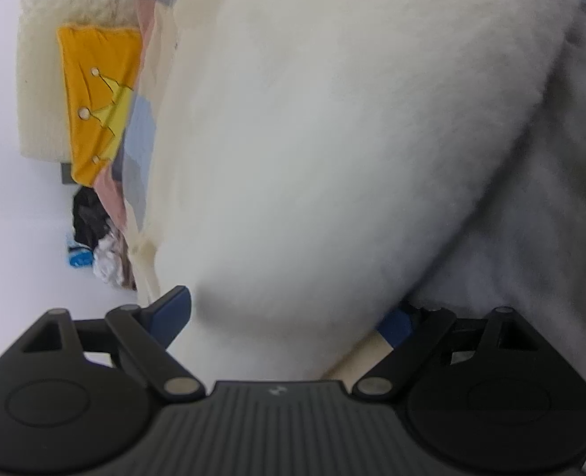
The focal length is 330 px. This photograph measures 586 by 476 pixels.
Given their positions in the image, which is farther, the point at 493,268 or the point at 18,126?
the point at 18,126

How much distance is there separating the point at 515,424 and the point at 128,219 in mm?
1054

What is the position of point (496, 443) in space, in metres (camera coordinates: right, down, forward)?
(0.033, 0.034, 0.038)

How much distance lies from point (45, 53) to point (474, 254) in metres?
1.294

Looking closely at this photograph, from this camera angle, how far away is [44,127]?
0.966 meters

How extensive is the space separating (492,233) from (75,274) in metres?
1.663

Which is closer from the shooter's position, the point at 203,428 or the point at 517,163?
the point at 203,428

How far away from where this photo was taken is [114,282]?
1.331 m

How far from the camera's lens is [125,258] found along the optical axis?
1.266m

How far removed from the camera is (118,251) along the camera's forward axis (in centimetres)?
127.2

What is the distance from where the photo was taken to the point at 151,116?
2.170ft

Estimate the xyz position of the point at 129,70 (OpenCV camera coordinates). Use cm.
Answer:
(-48.9, -49.4, 80.0)

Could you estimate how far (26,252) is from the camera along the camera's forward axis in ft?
4.069

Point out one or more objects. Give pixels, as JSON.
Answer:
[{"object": "sweater", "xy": [318, 138]}]

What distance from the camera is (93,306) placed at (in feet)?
4.190

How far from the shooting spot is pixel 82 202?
1.260 metres

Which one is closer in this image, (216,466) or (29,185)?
(216,466)

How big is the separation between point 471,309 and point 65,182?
66.90 inches
